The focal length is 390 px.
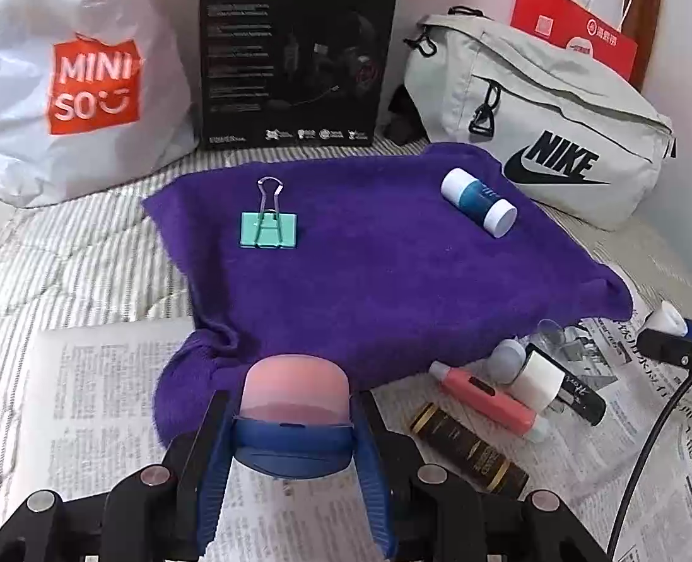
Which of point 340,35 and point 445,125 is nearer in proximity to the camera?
point 340,35

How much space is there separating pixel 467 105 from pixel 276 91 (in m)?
0.213

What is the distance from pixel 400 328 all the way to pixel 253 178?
7.08 inches

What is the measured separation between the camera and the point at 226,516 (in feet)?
0.509

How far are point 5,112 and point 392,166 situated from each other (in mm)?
385

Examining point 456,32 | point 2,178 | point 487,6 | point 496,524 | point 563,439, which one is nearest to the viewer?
point 496,524

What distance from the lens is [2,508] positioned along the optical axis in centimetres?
11.8

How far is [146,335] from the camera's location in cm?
22.2

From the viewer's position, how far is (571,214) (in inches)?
17.30

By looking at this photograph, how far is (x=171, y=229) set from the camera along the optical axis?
0.253m

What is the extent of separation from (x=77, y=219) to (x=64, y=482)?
0.255 meters

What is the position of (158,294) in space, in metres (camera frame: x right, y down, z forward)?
(-0.133, 0.009, 0.253)

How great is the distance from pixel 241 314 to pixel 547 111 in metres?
0.401

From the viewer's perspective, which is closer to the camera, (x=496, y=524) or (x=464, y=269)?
(x=496, y=524)

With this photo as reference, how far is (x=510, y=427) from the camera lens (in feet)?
0.694

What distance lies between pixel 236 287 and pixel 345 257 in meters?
0.088

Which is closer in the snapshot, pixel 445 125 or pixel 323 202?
pixel 323 202

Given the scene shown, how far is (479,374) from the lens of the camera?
0.244 meters

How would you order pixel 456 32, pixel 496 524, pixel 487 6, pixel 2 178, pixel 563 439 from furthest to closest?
pixel 487 6
pixel 456 32
pixel 2 178
pixel 563 439
pixel 496 524

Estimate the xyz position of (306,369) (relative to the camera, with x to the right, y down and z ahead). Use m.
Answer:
(-0.012, 0.026, 0.113)

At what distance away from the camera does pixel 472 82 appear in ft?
1.252

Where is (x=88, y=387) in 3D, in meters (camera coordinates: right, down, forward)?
(-0.151, 0.063, 0.186)

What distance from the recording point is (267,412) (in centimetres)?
10.3
